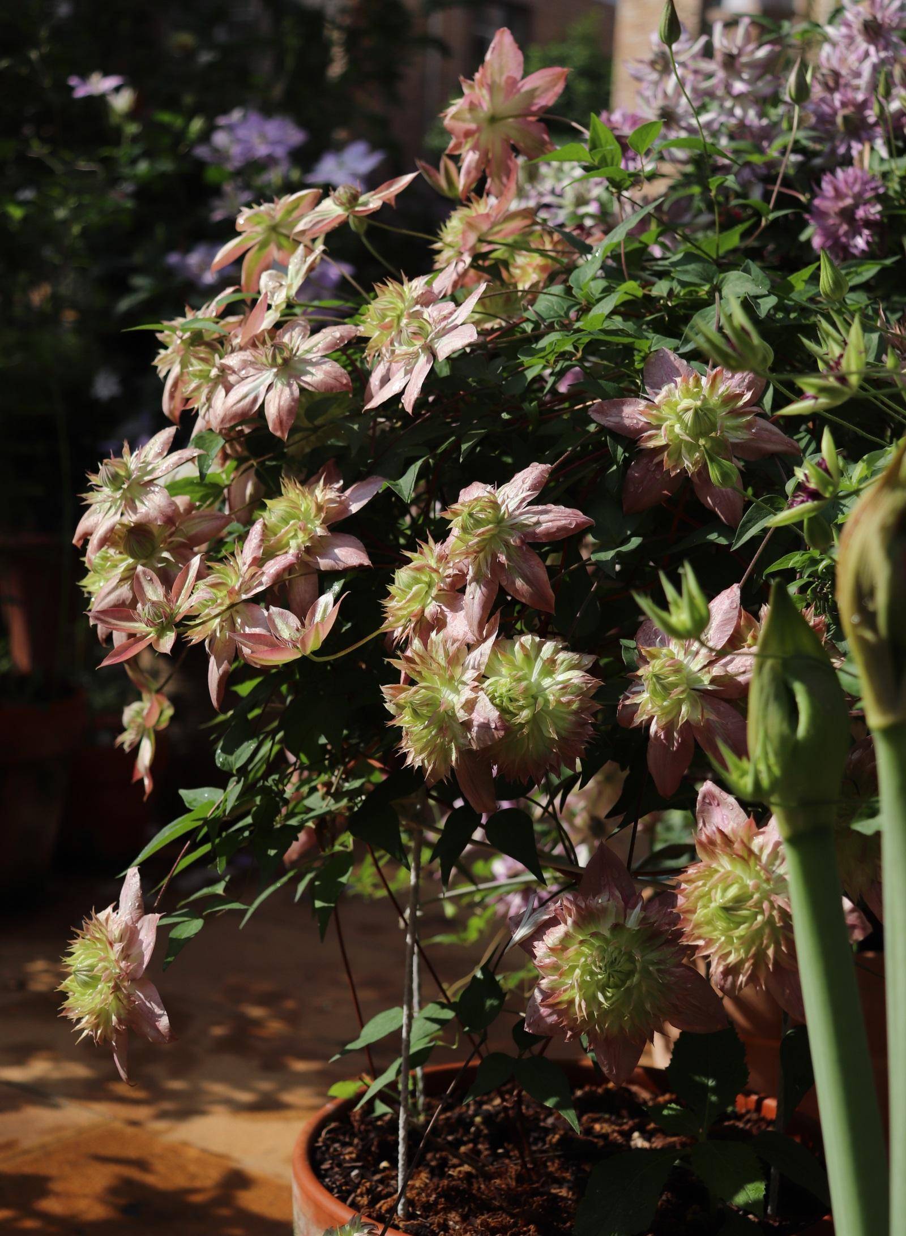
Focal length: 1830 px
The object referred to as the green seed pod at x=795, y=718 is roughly 0.094 m long.
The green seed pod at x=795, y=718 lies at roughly 0.712 m from the camera.
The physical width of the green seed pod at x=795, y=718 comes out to 0.038 m.
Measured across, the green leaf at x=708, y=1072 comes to 0.047 m.
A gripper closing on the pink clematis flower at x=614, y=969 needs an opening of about 0.090 m.
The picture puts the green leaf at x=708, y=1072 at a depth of 1.068 m.
